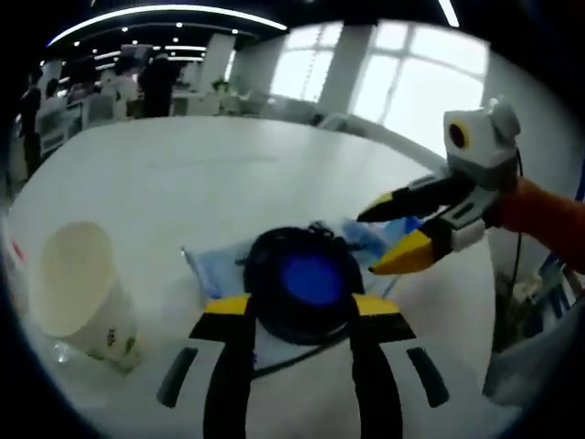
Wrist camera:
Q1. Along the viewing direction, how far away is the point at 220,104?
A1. 261.5 cm.

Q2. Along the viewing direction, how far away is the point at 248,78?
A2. 441.8 cm.

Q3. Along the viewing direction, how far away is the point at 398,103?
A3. 195.8 cm.

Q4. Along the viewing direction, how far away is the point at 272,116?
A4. 242.6 cm.

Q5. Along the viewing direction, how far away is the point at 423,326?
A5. 15.3 cm.

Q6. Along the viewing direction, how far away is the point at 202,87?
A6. 397.5 cm.

